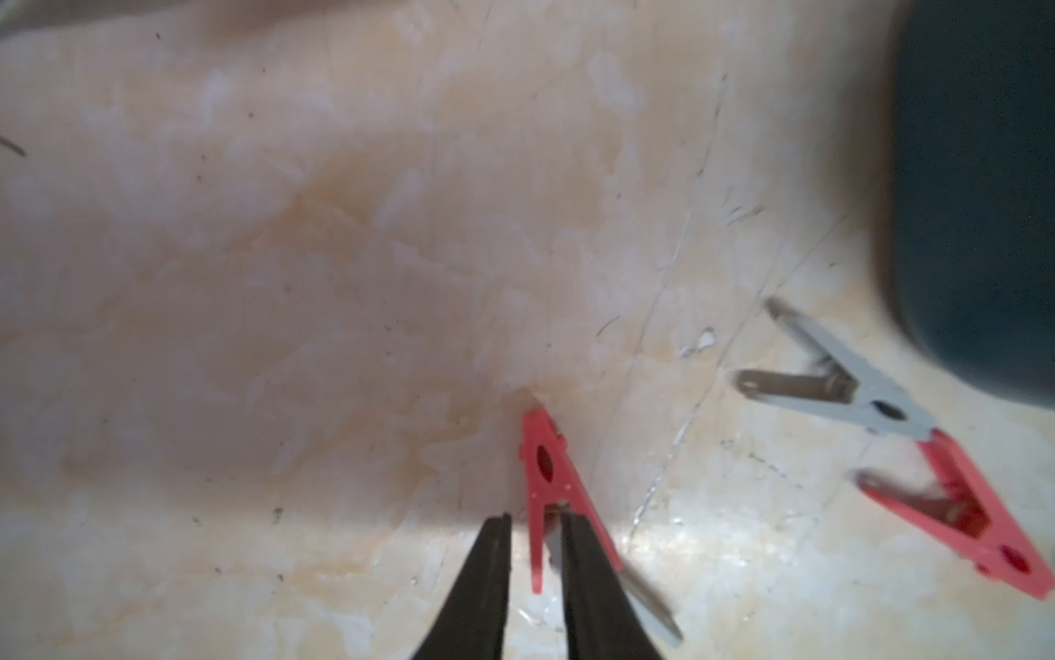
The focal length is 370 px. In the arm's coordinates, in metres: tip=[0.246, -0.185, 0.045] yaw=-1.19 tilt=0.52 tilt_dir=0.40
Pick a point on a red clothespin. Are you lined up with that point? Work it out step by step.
Red clothespin: at (554, 484)
Spot straight below the gripper: (533, 491)
Gap right in the image ~ 0.007 m
Gap up in the image ~ 0.001 m
Image right, in the arm's axes = (cos(yaw), sin(yaw)) = (cos(-1.19), sin(-1.19)) = (0.372, -0.928)
Image up, in the arm's axes = (-sin(yaw), cos(yaw)) = (0.928, 0.372)
Move = gap right * image right + gap up * image up = 0.007 * (0.372, -0.928) + 0.001 * (0.928, 0.372) = (0.004, -0.006) m
New position = tip + move = (0.246, -0.185) + (0.004, -0.006) = (0.250, -0.191) m
Length of the move = sqrt(0.004**2 + (-0.006)**2) = 0.007 m
Lined up (within 0.02 m)? 0.007 < 0.02, so yes
